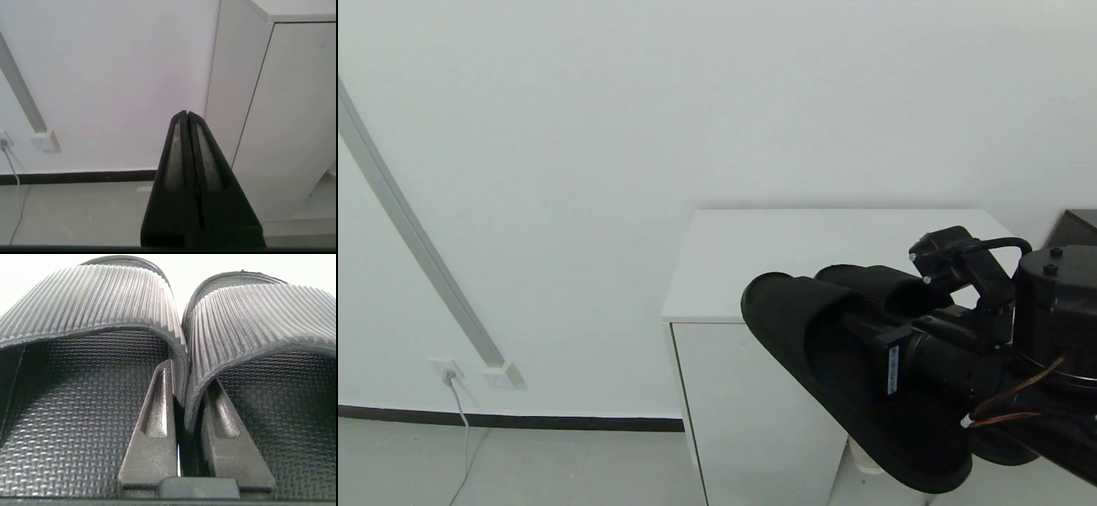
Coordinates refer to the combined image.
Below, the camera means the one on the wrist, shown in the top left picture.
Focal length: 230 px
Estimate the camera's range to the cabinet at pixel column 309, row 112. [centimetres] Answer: 34.4 cm
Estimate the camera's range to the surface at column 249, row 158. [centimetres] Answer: 40.5 cm
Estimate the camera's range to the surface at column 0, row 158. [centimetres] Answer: 70.2 cm
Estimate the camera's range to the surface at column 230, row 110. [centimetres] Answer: 41.3 cm
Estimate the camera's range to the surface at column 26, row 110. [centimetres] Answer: 57.3 cm
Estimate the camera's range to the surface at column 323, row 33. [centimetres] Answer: 26.3 cm
